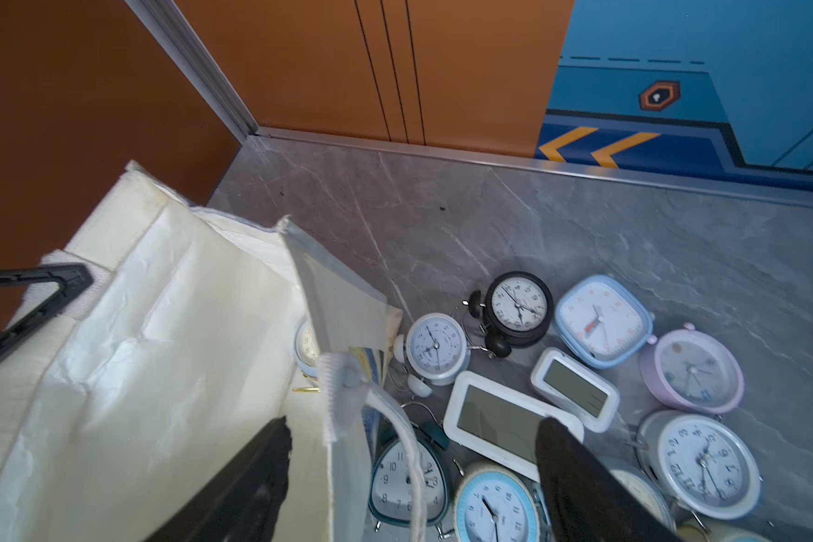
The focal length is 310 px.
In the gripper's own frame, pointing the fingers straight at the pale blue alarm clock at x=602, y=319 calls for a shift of 9.0 inches right and 5.6 inches down.
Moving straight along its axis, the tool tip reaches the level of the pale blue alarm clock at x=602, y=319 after 9.7 inches.
